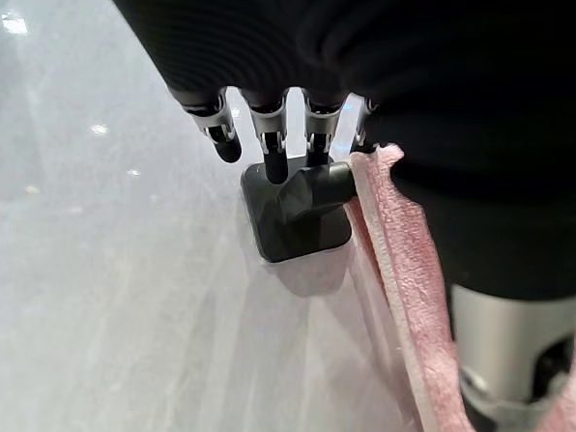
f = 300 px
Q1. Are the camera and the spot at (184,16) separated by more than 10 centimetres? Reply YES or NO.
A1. NO

